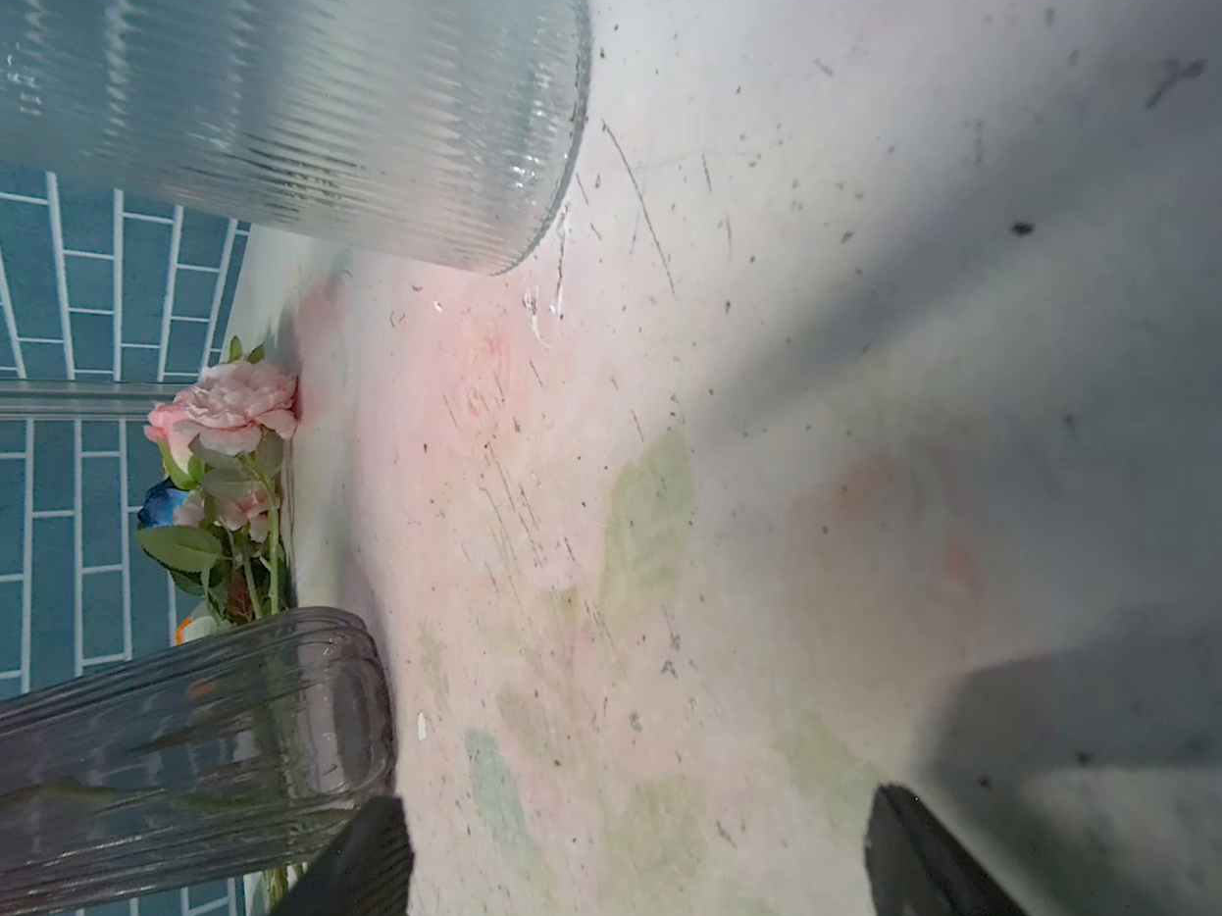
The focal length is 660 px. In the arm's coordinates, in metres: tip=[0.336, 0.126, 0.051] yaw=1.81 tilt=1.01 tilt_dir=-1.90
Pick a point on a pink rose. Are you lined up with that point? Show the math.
Pink rose: at (242, 400)
Where the gripper would land if it went straight down: (807, 740)
Gap right in the image ≈ -0.396 m
Gap up in the image ≈ 0.074 m
Image right, in the arm's axes = (cos(yaw), sin(yaw)) = (cos(1.81), sin(1.81)) = (-0.237, 0.972)
Image up, in the arm's axes = (-sin(yaw), cos(yaw)) = (-0.972, -0.237)
Move = gap right × image right + gap up × image up = -0.396 × (-0.237, 0.972) + 0.074 × (-0.972, -0.237) = (0.022, -0.402) m
Goal = tip + move = (0.336, 0.126) + (0.022, -0.402) = (0.358, -0.276) m
Length of the move = √(0.022² + (-0.402)²) = 0.403 m
Lined up (within 0.02 m)? 0.403 ≥ 0.02, so no
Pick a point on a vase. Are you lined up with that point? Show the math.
Vase: at (183, 768)
Where the gripper would land if it went straight down: (807, 740)
Gap right in the image ≈ -0.242 m
Gap up in the image ≈ -0.073 m
Image right, in the arm's axes = (cos(yaw), sin(yaw)) = (cos(1.81), sin(1.81)) = (-0.237, 0.972)
Image up, in the arm's axes = (-sin(yaw), cos(yaw)) = (-0.972, -0.237)
Move = gap right × image right + gap up × image up = -0.242 × (-0.237, 0.972) + (-0.073) × (-0.972, -0.237) = (0.128, -0.218) m
Goal = tip + move = (0.336, 0.126) + (0.128, -0.218) = (0.464, -0.092) m
Length of the move = √(0.128² + (-0.218)²) = 0.253 m
Lined up (within 0.02 m)? 0.253 ≥ 0.02, so no
